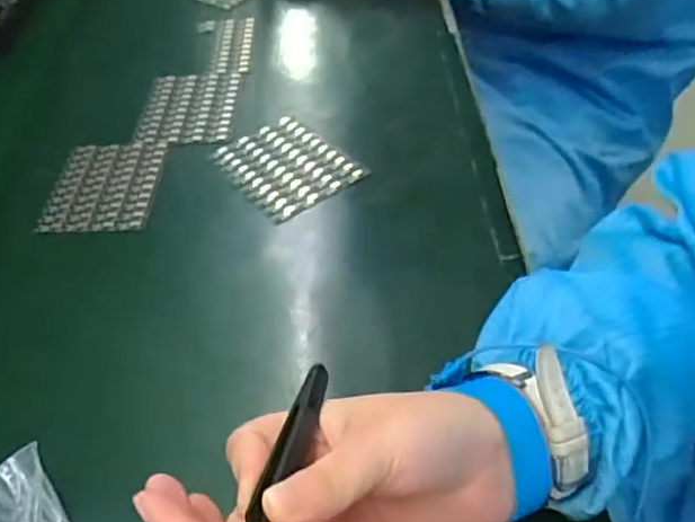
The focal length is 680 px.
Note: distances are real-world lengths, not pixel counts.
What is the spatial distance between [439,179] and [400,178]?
2.7cm

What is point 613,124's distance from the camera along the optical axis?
75.9 cm

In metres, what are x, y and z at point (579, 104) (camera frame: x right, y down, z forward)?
(0.238, -0.164, 0.747)

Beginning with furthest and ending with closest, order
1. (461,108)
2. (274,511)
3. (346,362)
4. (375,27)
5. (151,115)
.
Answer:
1. (375,27)
2. (151,115)
3. (461,108)
4. (346,362)
5. (274,511)

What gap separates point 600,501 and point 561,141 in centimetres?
53.5

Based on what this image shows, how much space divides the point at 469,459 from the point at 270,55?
1.493 feet

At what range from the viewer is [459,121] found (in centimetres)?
50.4

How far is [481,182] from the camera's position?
0.47 meters

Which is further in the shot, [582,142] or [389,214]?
[582,142]

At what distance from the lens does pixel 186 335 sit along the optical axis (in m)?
0.40

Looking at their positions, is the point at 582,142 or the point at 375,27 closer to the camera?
the point at 375,27

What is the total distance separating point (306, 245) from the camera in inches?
17.41

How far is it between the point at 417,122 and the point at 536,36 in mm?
319

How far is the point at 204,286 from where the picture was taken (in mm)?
417

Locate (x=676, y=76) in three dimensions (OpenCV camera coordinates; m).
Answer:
(0.342, -0.195, 0.767)

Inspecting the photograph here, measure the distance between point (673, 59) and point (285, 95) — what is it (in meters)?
0.43

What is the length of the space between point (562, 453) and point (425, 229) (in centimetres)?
20.6

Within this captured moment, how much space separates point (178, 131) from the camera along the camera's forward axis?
1.864 feet

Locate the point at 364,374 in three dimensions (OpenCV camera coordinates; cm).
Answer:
(0.8, 6.2, 37.6)

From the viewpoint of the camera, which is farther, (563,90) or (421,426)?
(563,90)

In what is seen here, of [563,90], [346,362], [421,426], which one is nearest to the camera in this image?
[421,426]

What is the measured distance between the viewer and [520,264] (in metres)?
0.42

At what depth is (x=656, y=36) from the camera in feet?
2.42
